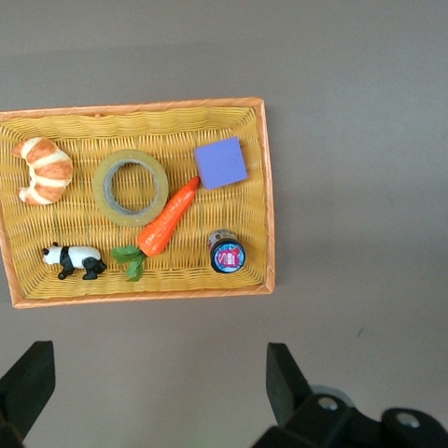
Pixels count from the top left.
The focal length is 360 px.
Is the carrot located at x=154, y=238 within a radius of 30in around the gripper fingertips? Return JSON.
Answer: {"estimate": true}
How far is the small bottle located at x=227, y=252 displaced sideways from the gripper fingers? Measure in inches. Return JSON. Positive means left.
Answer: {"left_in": -2.8}
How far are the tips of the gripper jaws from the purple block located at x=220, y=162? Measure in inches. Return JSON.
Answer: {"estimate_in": 15.0}
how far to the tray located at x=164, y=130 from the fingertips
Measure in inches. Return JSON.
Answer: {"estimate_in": 17.2}
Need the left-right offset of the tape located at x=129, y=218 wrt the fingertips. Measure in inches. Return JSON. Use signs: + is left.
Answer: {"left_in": 2.7}
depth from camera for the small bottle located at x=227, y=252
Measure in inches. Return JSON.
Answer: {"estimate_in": 19.7}
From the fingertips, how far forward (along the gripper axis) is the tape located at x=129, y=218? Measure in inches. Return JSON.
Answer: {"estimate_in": 14.6}
